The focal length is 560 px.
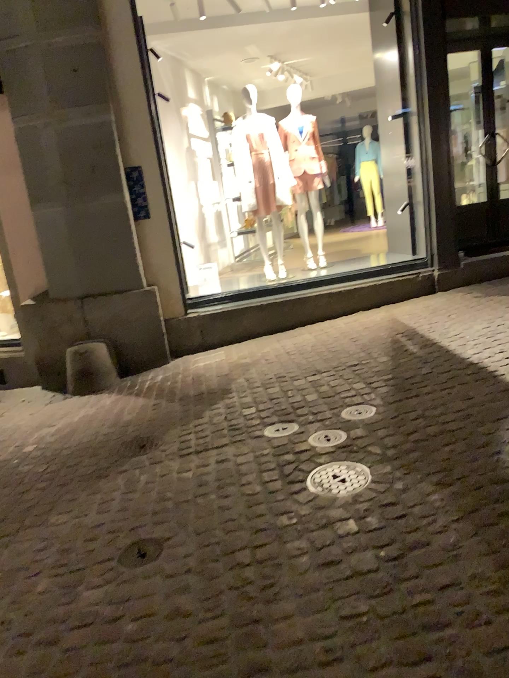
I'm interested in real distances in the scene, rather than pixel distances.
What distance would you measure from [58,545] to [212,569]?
0.83 metres

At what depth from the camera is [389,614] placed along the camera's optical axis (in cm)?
173

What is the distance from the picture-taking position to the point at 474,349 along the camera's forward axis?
382 cm

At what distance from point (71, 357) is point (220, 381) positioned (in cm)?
148

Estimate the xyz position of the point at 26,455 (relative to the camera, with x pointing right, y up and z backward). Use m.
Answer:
(-1.50, -0.82, -3.71)

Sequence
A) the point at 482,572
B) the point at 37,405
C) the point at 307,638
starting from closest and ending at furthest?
the point at 307,638 < the point at 482,572 < the point at 37,405

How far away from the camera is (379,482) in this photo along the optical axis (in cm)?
251

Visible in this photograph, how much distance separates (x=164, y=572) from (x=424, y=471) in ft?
3.93

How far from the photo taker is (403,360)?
3973 millimetres

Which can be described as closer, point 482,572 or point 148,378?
point 482,572

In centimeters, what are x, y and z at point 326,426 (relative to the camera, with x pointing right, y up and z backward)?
(42, -54, -321)

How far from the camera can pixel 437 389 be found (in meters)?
3.36

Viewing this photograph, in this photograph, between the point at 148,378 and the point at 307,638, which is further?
the point at 148,378

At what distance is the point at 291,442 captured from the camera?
3.09 meters

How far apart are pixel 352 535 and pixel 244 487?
2.27 ft

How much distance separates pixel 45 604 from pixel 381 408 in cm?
202

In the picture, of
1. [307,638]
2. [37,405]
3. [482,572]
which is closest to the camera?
[307,638]

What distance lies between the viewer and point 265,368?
14.4ft

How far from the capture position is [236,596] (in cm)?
195

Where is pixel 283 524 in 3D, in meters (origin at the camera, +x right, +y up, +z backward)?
(0.13, -0.80, -2.32)

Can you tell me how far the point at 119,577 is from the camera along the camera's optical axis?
2.19 meters

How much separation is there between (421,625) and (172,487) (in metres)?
1.50

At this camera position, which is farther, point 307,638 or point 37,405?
point 37,405
